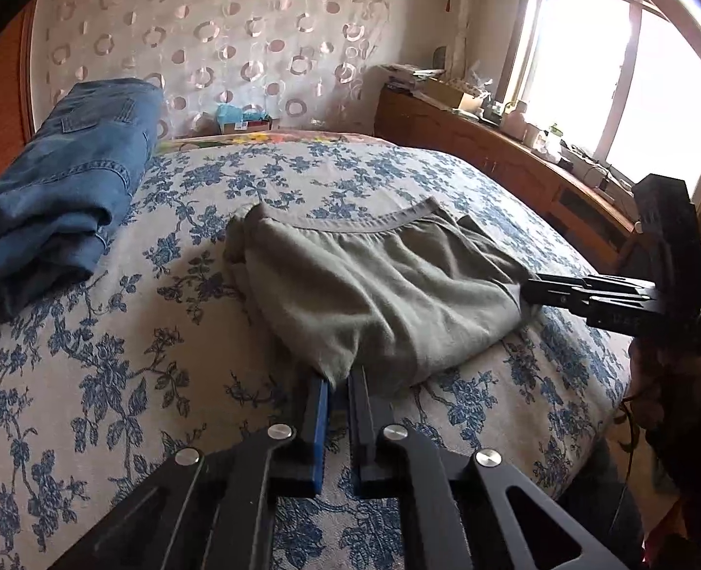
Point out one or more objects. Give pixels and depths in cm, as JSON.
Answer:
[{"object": "folded grey-green cotton pants", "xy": [380, 290], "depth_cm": 14.4}, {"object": "blue-flowered white bedspread", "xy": [102, 363], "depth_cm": 11.5}]

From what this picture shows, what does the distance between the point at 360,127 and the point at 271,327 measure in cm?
223.6

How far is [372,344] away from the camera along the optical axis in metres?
0.125

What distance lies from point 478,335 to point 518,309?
0.052 meters

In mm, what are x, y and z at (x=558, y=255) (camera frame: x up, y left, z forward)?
(41, -263, 314)

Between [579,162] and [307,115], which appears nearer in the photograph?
[579,162]

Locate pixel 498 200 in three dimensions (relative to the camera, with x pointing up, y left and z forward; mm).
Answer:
(126, -217, 393)

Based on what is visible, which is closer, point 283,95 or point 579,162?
point 579,162

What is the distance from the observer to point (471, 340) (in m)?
0.156

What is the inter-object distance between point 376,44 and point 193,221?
216.8 centimetres

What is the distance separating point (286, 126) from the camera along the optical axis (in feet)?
5.898

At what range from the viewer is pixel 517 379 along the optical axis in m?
0.163

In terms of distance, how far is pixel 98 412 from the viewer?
9.6 cm

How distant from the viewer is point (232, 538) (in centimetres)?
3.7

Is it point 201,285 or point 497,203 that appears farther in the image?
point 497,203

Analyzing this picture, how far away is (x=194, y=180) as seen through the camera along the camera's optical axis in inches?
10.64

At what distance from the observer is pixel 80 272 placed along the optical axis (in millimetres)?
142

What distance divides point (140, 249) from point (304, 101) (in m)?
1.962
